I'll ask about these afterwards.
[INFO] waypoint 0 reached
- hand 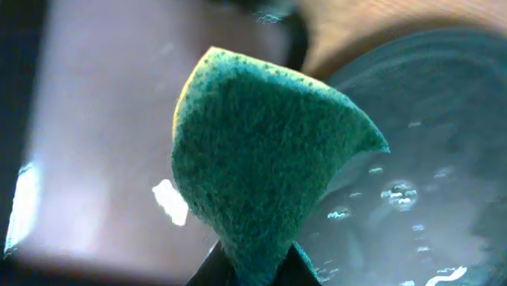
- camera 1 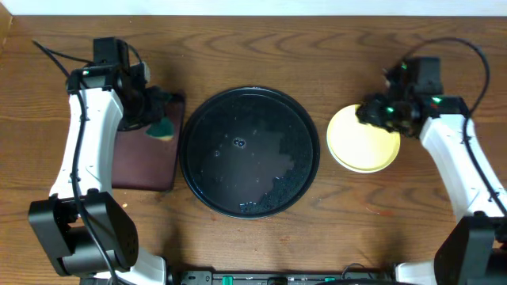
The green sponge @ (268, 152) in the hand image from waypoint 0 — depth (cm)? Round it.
6 cm

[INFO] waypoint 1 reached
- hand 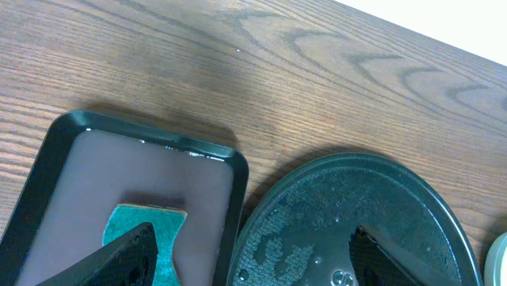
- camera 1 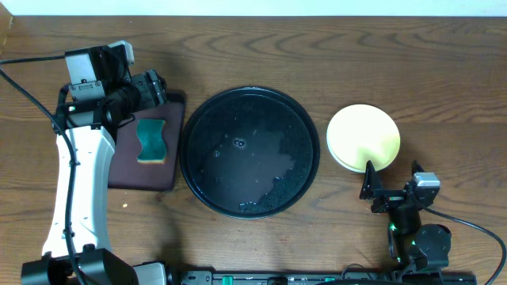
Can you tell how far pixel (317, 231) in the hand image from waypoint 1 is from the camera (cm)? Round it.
32 cm

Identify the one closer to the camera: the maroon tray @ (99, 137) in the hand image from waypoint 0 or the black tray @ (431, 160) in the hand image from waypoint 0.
The maroon tray

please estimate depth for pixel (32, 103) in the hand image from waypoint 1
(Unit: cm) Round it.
27 cm

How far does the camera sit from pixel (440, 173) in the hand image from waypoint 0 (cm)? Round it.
26 cm

